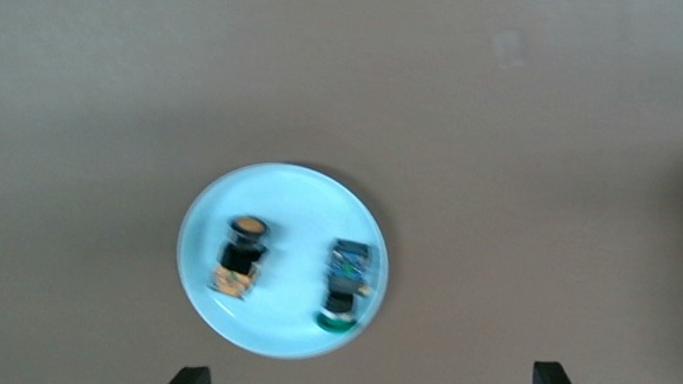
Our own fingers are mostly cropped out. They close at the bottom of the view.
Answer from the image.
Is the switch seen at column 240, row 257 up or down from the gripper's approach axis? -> Down
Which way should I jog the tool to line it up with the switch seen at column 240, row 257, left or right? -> Left
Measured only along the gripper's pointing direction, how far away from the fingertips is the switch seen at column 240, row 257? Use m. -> 0.312 m
